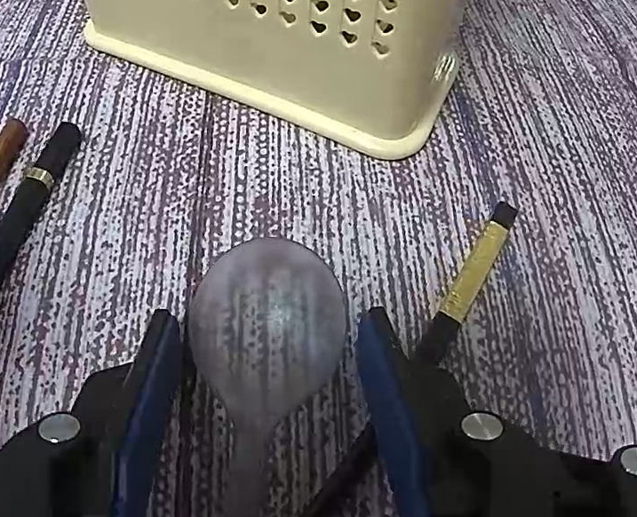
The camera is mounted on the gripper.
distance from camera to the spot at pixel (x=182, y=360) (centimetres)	13
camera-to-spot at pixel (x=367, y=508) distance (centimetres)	11
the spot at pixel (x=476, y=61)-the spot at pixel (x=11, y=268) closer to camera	spot at pixel (x=11, y=268)
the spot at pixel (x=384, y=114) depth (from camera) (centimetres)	15
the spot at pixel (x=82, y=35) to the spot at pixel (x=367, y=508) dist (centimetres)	19
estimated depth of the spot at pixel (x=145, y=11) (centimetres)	16
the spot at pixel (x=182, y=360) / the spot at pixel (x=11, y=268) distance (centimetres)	6
